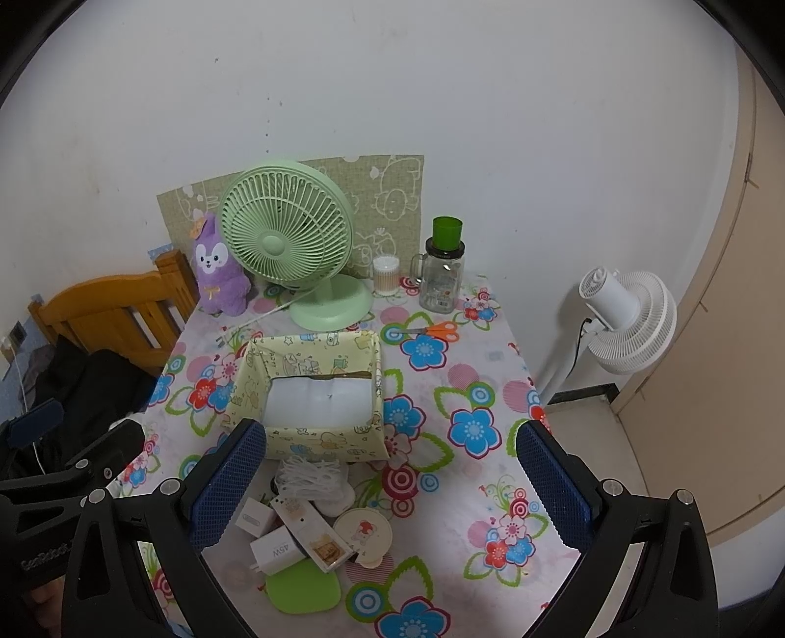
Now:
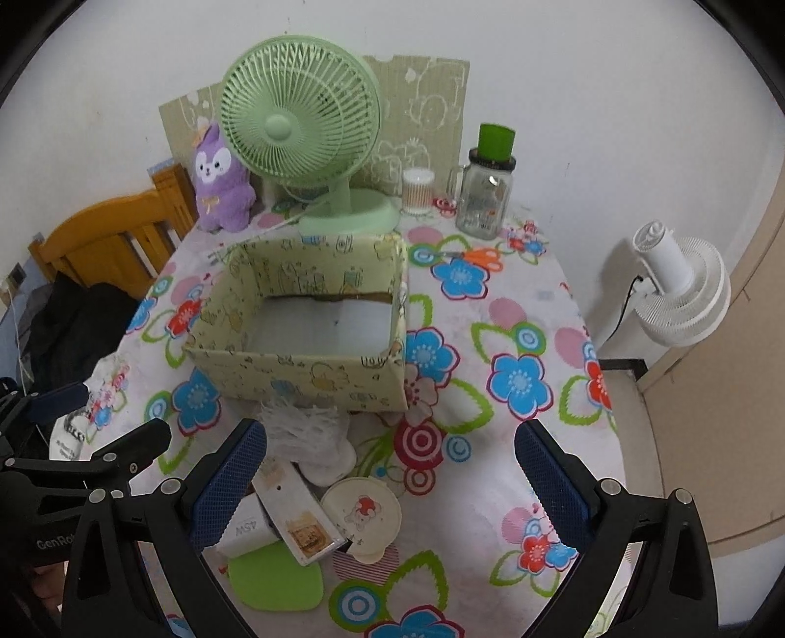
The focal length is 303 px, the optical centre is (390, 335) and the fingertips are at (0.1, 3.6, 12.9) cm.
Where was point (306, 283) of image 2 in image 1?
[305, 367]
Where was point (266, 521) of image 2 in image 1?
[295, 544]
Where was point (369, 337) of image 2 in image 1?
[356, 407]
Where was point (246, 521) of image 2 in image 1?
[280, 546]
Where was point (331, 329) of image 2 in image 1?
[327, 402]
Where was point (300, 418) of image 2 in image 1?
[313, 469]
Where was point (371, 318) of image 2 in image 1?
[356, 393]
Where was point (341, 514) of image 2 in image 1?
[349, 535]
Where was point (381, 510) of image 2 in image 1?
[377, 529]
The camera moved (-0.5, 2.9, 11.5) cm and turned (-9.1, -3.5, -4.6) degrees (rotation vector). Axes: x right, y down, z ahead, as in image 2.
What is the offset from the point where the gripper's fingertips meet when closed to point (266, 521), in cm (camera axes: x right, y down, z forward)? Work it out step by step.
Match in image 1: (295, 544)
Lens distortion: too large to triangulate
Estimated depth ≈ 20.5 cm
Right of the camera ≈ -10.5 cm
Down from the camera ≈ 15.7 cm
Offset = (right, down, depth) − fingertips = (-10.5, 15.7, 20.5) − (0.1, 3.6, 12.9) = (-10.6, 12.1, 7.6) cm
Between the fingers? no
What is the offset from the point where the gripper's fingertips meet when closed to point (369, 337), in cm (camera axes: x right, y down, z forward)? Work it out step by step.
Match in image 1: (356, 407)
Lens distortion: too large to triangulate
Estimated depth ≈ 34.5 cm
Right of the camera = (x − centre x) × depth ÷ focal length = (369 − 390) × 34.5 ÷ 303 = -2.4 cm
Down from the camera = (y − centre y) × depth ÷ focal length = (337 − 335) × 34.5 ÷ 303 = 0.2 cm
Offset = (right, down, depth) − fingertips = (-2.4, 0.2, 34.5) − (0.1, 3.6, 12.9) = (-2.5, -3.4, 21.6) cm
Between the fingers? no
